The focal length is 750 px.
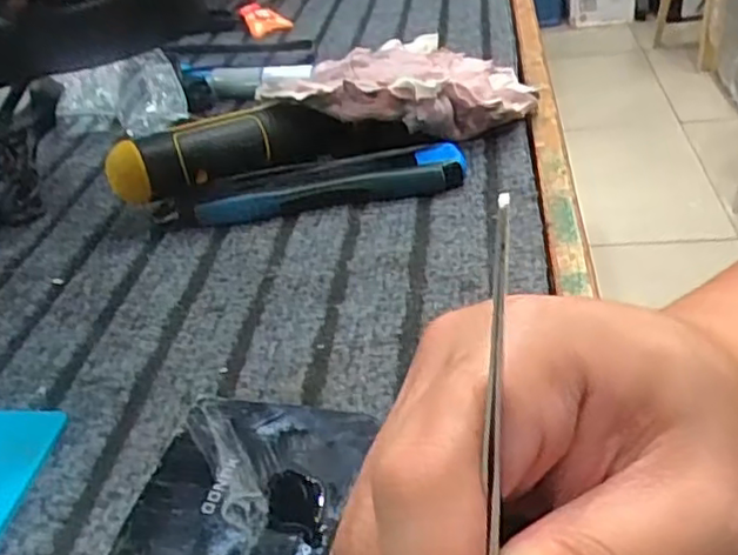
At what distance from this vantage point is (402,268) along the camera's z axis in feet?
1.137

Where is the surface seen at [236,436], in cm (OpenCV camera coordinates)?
(-4.8, 5.7, 27.0)

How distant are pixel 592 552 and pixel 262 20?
0.613m

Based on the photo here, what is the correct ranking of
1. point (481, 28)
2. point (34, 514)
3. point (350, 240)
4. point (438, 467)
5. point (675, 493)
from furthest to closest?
point (481, 28) → point (350, 240) → point (34, 514) → point (675, 493) → point (438, 467)

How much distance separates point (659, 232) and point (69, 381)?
165.9 cm

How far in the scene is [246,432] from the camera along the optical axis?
10.68 inches

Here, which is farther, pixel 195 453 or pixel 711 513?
pixel 195 453

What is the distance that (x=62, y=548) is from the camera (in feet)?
0.794

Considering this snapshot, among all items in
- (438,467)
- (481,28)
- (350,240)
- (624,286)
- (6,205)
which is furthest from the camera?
(624,286)

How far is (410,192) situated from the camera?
0.398 metres

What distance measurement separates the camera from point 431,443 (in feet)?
0.459

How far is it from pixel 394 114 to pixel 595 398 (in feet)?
0.889

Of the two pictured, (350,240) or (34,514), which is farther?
(350,240)

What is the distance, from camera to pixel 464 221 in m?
0.374

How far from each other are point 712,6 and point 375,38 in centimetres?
213.0

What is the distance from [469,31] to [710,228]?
131.6 cm

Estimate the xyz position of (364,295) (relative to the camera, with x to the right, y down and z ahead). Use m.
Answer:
(-0.002, 0.008, 0.335)

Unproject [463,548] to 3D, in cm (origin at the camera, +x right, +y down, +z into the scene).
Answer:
(1.7, 4.9, 13.5)

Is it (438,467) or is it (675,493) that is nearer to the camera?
(438,467)

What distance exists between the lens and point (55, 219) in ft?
1.399

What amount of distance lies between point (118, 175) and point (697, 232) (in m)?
1.607

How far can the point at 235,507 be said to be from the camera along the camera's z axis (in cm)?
24.4

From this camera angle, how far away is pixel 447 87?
1.373 ft
